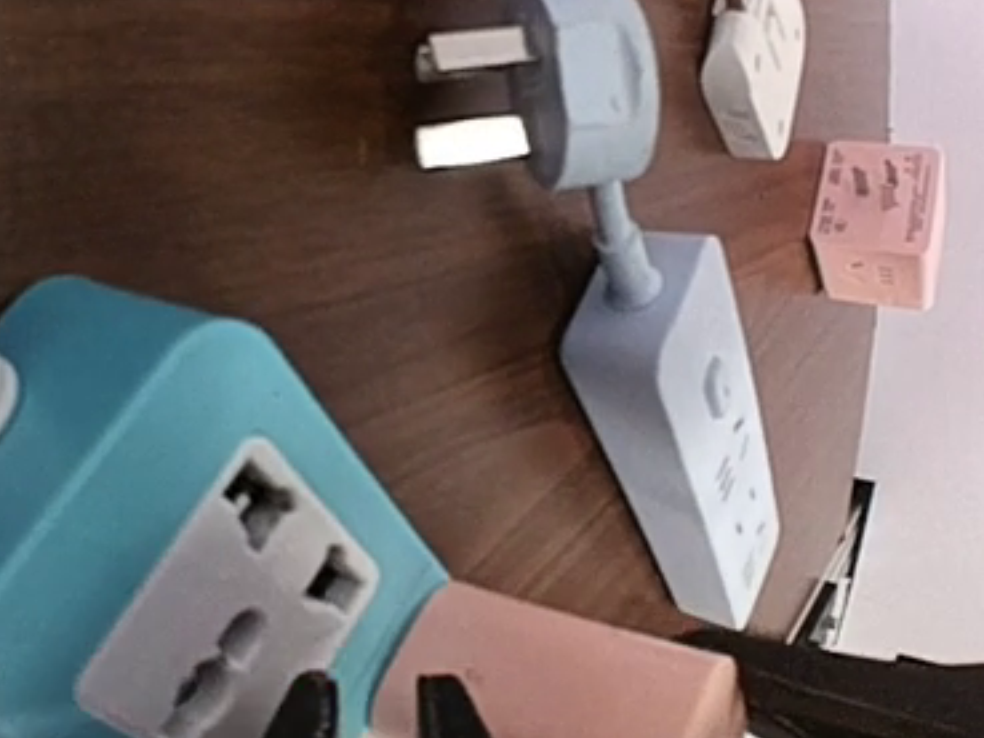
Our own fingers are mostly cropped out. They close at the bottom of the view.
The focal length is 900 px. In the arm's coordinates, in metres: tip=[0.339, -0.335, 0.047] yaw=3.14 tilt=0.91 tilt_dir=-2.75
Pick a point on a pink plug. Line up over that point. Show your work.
Pink plug: pixel (590, 728)
Where the gripper would land: (308, 677)
Gap right in the picture ≈ 0.015 m
Gap up in the picture ≈ -0.003 m
Picture right, in the arm's axes = (cos(yaw), sin(yaw)) = (cos(3.14), sin(3.14)) = (-1.000, 0.002)
Picture up, in the arm's axes = (-sin(yaw), cos(yaw)) = (-0.002, -1.000)
Move = gap right × picture right + gap up × picture up = 0.015 × (-1.000, 0.002) + (-0.003) × (-0.002, -1.000) = (-0.015, 0.003) m
New position = tip + move = (0.339, -0.335) + (-0.015, 0.003) = (0.324, -0.332) m
Length of the move = √((-0.015)² + 0.003²) = 0.015 m
Lined up to begin with (within 0.02 m)? 0.015 < 0.02, so yes
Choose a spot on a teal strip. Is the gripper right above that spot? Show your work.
Teal strip: pixel (94, 488)
Where the gripper would land: (308, 677)
Gap right in the picture ≈ -0.027 m
Gap up in the picture ≈ 0.033 m
Picture right, in the arm's axes = (cos(yaw), sin(yaw)) = (cos(3.14), sin(3.14)) = (-1.000, 0.002)
Picture up, in the arm's axes = (-sin(yaw), cos(yaw)) = (-0.002, -1.000)
Move = gap right × picture right + gap up × picture up = -0.027 × (-1.000, 0.002) + 0.033 × (-0.002, -1.000) = (0.027, -0.033) m
New position = tip + move = (0.339, -0.335) + (0.027, -0.033) = (0.366, -0.368) m
Length of the move = √(0.027² + (-0.033)²) = 0.043 m
Lined up (within 0.02 m)? 0.043 ≥ 0.02, so no
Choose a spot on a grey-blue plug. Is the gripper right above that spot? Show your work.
Grey-blue plug: pixel (561, 89)
Where the gripper would land: (308, 677)
Gap right in the picture ≈ 0.053 m
Gap up in the picture ≈ 0.072 m
Picture right, in the arm's axes = (cos(yaw), sin(yaw)) = (cos(3.14), sin(3.14)) = (-1.000, 0.002)
Picture up, in the arm's axes = (-sin(yaw), cos(yaw)) = (-0.002, -1.000)
Move = gap right × picture right + gap up × picture up = 0.053 × (-1.000, 0.002) + 0.072 × (-0.002, -1.000) = (-0.053, -0.072) m
New position = tip + move = (0.339, -0.335) + (-0.053, -0.072) = (0.286, -0.407) m
Length of the move = √((-0.053)² + (-0.072)²) = 0.089 m
Lined up (within 0.02 m)? 0.089 ≥ 0.02, so no
